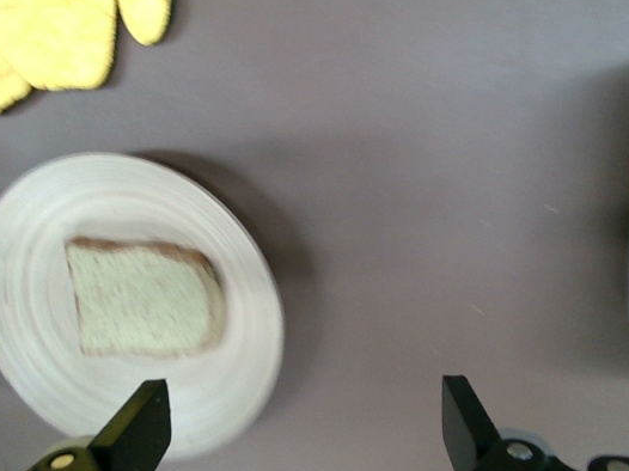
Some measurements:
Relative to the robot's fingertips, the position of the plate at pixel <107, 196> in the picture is higher.
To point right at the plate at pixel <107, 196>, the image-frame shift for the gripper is up.
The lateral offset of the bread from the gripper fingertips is 6 in left.
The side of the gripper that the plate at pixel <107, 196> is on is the left.
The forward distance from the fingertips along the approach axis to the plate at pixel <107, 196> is 10 in.
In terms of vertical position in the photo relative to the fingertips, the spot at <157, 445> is further down.
